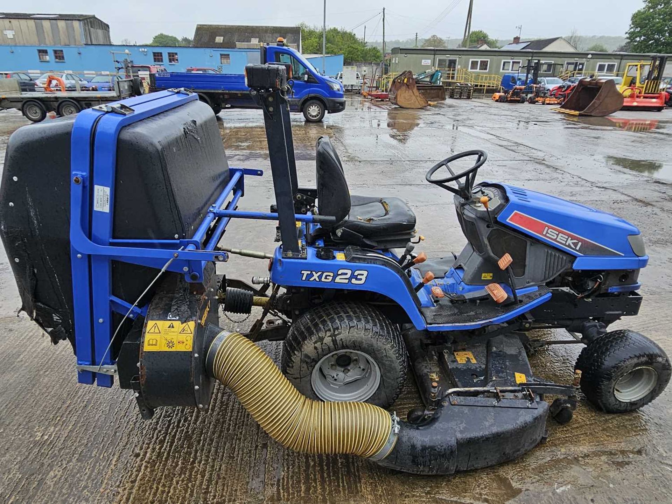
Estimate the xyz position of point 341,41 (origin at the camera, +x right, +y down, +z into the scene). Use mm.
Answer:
(833, -30399, 63562)

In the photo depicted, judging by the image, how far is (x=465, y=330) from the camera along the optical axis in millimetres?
2676

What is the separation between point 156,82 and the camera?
1383cm

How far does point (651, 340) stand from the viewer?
10.4 ft

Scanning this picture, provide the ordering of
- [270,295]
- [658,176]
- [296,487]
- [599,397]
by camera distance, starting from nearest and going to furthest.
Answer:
[296,487], [599,397], [270,295], [658,176]

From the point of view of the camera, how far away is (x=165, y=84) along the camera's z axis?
13.7 metres

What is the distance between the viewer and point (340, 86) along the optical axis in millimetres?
14289

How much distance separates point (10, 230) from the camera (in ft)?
6.31

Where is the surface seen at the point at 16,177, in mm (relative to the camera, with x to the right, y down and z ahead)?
(-1347, -315, 1859)

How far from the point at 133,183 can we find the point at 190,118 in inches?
31.2

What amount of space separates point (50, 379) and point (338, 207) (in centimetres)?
214

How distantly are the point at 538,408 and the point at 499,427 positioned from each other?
10.5 inches

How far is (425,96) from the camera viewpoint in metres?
22.1

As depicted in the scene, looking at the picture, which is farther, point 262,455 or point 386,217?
point 386,217

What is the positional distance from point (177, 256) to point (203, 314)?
341mm

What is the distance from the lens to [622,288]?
8.78 ft

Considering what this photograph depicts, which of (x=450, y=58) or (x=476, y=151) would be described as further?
(x=450, y=58)

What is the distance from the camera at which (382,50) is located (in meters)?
51.4

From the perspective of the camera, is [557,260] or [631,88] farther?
[631,88]

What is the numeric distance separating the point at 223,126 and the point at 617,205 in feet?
35.2

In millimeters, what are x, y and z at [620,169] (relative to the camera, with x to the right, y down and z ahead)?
(5585, -1624, 8648)

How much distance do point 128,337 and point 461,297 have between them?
6.10ft

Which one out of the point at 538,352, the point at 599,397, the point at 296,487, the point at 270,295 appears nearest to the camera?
the point at 296,487
